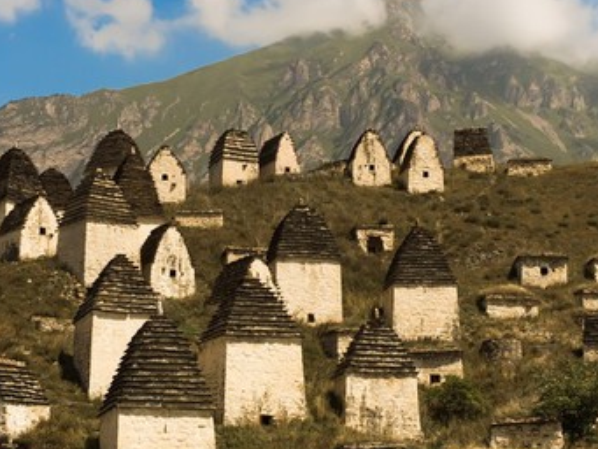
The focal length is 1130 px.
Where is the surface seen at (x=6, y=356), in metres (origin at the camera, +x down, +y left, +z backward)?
(4.29, 9.50, -35.86)

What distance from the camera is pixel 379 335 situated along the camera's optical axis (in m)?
35.0

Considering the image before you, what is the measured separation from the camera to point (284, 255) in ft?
146

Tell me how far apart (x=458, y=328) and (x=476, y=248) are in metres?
13.6

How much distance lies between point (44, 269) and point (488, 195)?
29240 millimetres

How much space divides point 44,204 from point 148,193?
4.70 metres

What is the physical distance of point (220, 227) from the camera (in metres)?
55.7

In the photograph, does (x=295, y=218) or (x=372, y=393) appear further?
(x=295, y=218)

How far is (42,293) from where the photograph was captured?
42224 millimetres

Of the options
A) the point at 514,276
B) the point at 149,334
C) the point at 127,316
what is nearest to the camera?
the point at 149,334

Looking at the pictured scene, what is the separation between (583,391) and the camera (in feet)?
102

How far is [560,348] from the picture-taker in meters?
41.5

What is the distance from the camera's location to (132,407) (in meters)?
27.5

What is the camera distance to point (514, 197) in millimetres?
65161

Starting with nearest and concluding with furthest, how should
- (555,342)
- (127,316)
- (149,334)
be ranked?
(149,334) < (127,316) < (555,342)

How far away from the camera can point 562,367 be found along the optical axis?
3763cm

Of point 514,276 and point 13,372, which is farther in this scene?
point 514,276

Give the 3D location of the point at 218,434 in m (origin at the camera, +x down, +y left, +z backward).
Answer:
(5.89, 2.27, -31.37)

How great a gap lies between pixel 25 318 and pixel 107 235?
587cm

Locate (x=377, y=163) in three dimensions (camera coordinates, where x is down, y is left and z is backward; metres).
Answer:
(-3.52, -4.59, -67.58)

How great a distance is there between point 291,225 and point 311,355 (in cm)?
761

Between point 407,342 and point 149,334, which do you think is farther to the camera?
point 407,342

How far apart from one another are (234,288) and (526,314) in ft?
52.9
